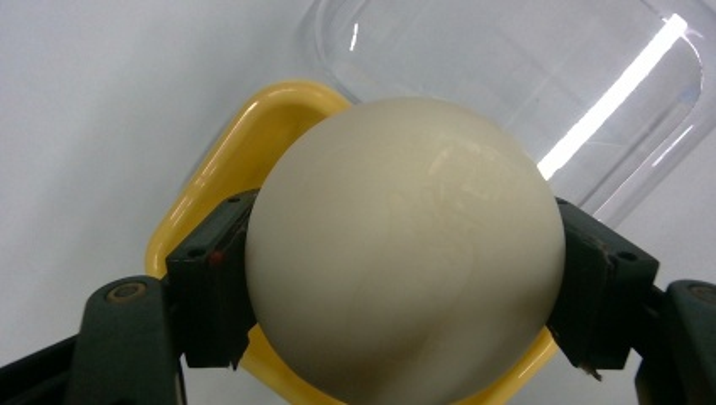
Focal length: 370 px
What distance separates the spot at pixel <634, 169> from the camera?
5.7 in
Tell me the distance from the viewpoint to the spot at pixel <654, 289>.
2.7 in
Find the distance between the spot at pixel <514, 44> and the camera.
5.5 in
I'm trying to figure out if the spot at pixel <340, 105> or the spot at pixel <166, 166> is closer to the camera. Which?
the spot at pixel <340, 105>
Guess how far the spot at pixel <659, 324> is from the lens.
2.5 in
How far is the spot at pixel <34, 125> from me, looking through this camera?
6.2 in
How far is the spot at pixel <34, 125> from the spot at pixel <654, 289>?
8.7 in
